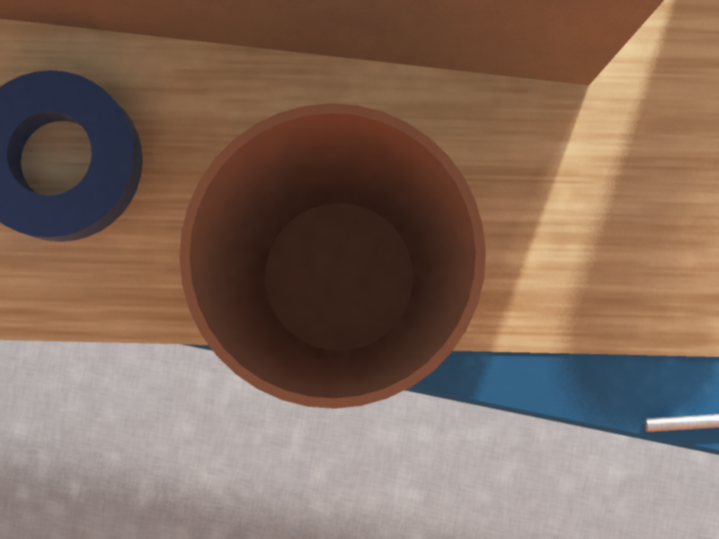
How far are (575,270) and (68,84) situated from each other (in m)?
0.21

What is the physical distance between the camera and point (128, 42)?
1.549 ft

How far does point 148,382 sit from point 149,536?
150 mm

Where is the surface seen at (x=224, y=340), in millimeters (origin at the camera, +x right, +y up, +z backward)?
(-41, -21, -358)

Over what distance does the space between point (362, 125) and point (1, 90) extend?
0.17 m

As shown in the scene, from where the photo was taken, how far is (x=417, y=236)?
436 mm

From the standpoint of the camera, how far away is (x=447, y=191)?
0.37 metres

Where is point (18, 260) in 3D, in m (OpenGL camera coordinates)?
(-0.134, 0.004, -0.467)

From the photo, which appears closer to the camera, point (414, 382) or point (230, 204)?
point (414, 382)

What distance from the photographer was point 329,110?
35.5cm

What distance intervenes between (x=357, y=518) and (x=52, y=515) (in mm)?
297

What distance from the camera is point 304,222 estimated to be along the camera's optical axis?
18.25 inches

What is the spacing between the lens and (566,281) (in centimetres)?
46.6

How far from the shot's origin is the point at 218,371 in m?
1.17

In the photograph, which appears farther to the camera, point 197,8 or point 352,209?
point 352,209

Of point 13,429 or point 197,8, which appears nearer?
point 197,8

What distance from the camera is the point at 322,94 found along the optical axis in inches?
18.54

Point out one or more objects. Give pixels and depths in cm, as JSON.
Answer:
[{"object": "cup", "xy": [332, 255], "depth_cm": 46.3}]
